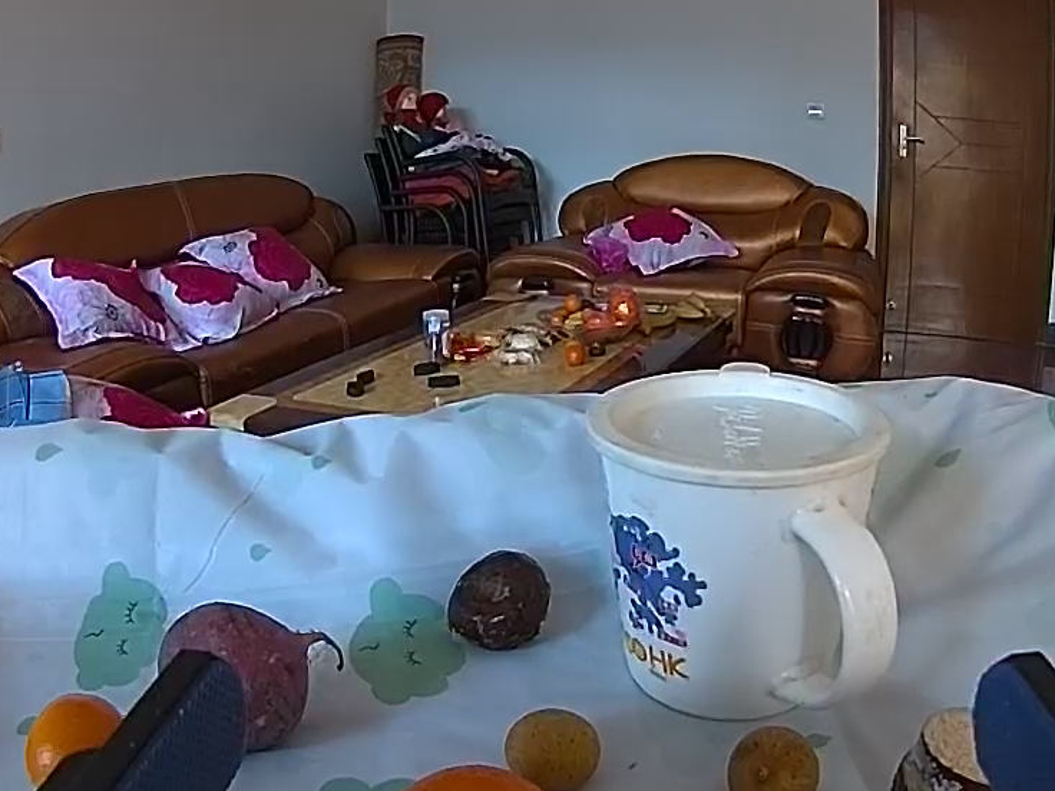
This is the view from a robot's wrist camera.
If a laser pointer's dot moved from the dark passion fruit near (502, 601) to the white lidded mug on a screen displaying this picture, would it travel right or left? right
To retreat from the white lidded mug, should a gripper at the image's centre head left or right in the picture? left
